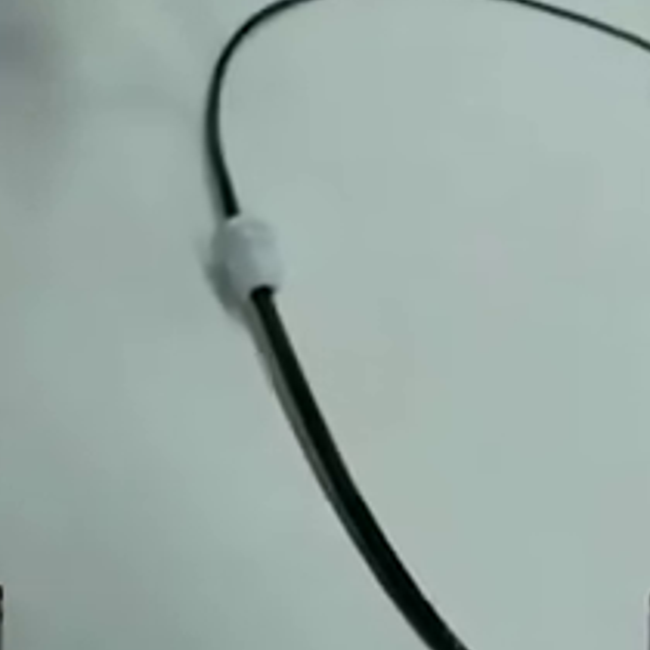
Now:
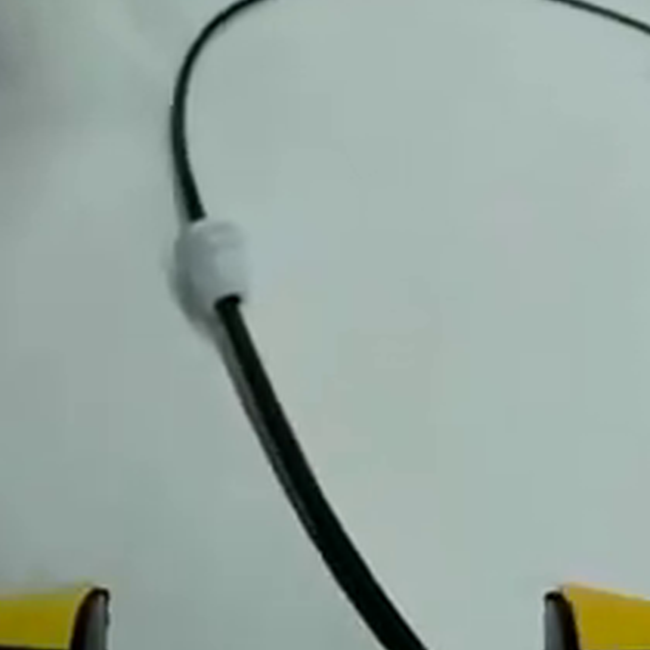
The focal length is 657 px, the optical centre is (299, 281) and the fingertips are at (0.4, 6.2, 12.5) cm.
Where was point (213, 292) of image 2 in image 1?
[248, 282]
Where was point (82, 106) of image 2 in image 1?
[112, 95]
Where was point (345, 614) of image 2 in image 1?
[375, 599]
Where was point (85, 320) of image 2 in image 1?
[122, 304]
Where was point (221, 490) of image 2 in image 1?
[251, 477]
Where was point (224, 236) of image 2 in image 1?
[258, 233]
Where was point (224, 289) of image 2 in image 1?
[258, 280]
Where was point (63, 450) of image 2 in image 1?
[100, 428]
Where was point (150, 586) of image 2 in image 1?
[169, 570]
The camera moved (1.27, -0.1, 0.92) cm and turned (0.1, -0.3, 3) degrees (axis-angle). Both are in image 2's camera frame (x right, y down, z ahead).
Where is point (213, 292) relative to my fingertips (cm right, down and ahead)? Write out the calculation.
Match in image 1: (248, 282)
Lens distortion: small
With the camera's turn undone = (248, 282) rotated by (-0.1, 0.3, -3) degrees = (252, 286)
Disparity in x = 252 − 213 = 39 px
Pixels from centre = 252 − 299 = -47 px
Depth = (focal length × move right − pixels from centre × move ahead) / disparity = (657 × 1.27 − (-47) × 0.92) / 39 = (834.39 − (-43.24)) / 39 = 877.63 / 39 = 22.5 cm
Right of the camera = (x − centre x) × depth / focal length = (213 − 299) × 22.5 / 657 = -2.9 cm
Down from the camera = (y − centre y) × depth / focal length = (292 − 281) × 22.5 / 657 = 0.4 cm
From the fingertips = (right, down, depth) − fingertips = (-2.9, 0.4, 22.5) − (0.4, 6.2, 12.5) = (-3.3, -5.8, 10.0) cm
Between the fingers? no
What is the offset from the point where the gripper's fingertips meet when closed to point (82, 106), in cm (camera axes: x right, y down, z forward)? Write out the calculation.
Match in image 1: (112, 95)
Lens distortion: too large to triangulate
Estimated depth ≈ 30.7 cm
Right of the camera ≈ -10.9 cm
Down from the camera ≈ -8.7 cm
From the fingertips = (right, down, depth) − fingertips = (-10.9, -8.7, 30.7) − (0.4, 6.2, 12.5) = (-11.3, -14.9, 18.2) cm
Between the fingers? no
